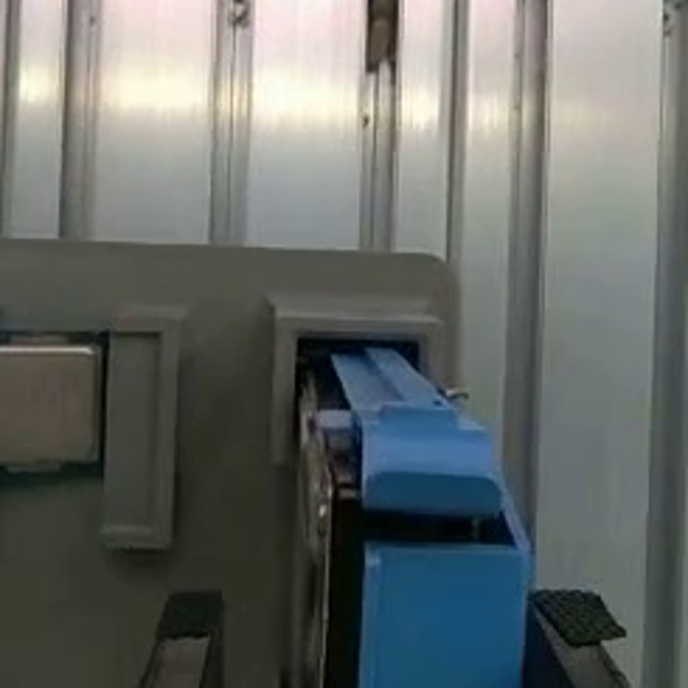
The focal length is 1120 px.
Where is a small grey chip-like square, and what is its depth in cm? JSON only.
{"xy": [35, 391], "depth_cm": 27.7}
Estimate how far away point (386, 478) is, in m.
0.135
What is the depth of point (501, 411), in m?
0.298
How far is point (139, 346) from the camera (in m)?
0.280
